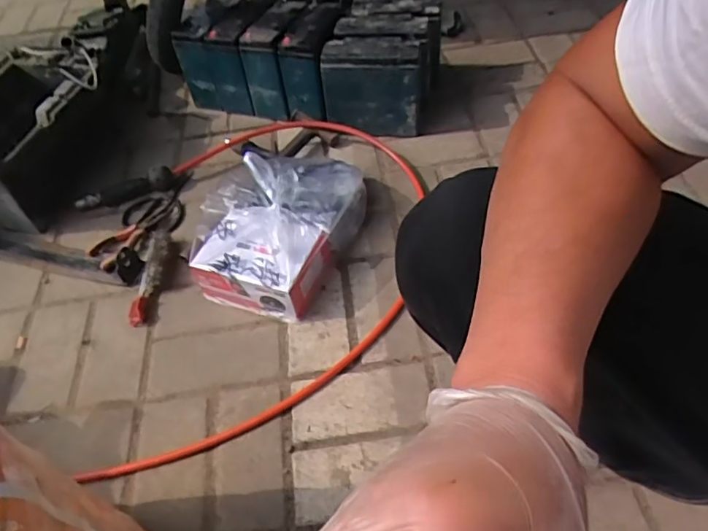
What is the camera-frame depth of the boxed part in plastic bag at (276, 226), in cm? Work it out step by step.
Opposite edges: (321, 157), (279, 319)
Real size across the line of sight: about 26.8 cm
Size in pixels = sqrt((321 - 279)^2 + (319 - 157)^2) = 167 px
Focal length: about 550 px
Depth = focal length * real size / size in pixels = 550 * 26.8 / 167 = 88.3 cm
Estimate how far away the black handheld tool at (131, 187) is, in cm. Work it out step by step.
Opposite edges: (74, 204), (174, 174)
Real size across the line of sight: about 18.9 cm
Size in pixels = sqrt((174 - 74)^2 + (204 - 174)^2) = 104 px
Depth = focal length * real size / size in pixels = 550 * 18.9 / 104 = 100.0 cm
